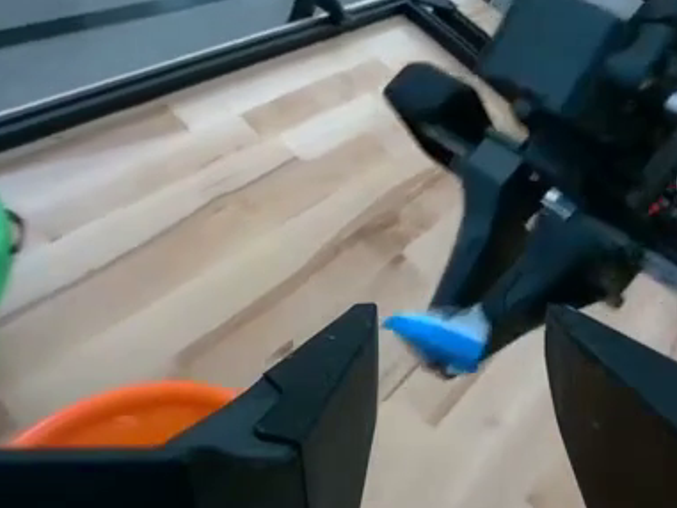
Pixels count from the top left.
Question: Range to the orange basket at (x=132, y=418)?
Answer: About 0.269 metres

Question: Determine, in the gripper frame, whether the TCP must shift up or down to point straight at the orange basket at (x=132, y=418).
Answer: Down

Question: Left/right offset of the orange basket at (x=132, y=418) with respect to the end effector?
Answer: Left by 0.142 metres

